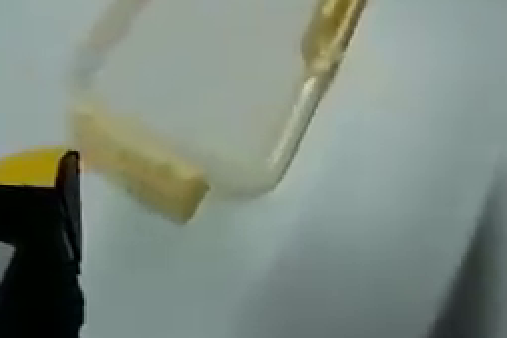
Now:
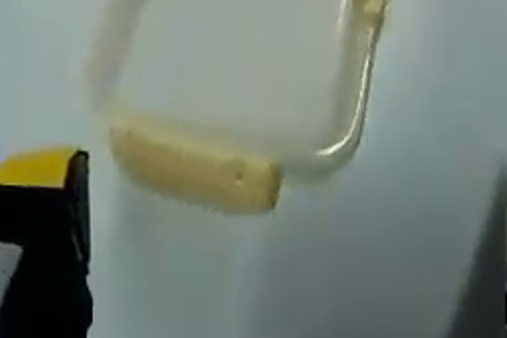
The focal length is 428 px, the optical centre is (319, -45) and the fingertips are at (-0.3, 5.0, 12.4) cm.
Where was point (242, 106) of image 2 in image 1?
[192, 121]
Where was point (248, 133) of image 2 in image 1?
[193, 147]
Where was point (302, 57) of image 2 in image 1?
[254, 92]
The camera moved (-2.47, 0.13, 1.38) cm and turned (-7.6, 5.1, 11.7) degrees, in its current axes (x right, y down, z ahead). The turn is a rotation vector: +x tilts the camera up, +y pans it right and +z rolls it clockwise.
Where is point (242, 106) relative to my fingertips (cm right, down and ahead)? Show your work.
Same point in image 1: (192, 121)
Lens distortion: too large to triangulate
Depth by eye: about 14.5 cm
Right of the camera: about -2.7 cm
Down from the camera: about 5.4 cm
From the fingertips = (right, down, depth) - fingertips = (-2.7, 5.4, 14.5) - (-0.3, 5.0, 12.4) = (-2.4, 0.4, 2.1) cm
Between the fingers? no
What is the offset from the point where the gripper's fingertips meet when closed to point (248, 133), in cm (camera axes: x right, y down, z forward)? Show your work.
Same point in image 1: (193, 147)
Lens distortion: too large to triangulate
Depth by eye: about 13.9 cm
Right of the camera: about -2.5 cm
Down from the camera: about 6.2 cm
From the fingertips = (right, down, depth) - fingertips = (-2.5, 6.2, 13.9) - (-0.3, 5.0, 12.4) = (-2.2, 1.2, 1.5) cm
Between the fingers? maybe
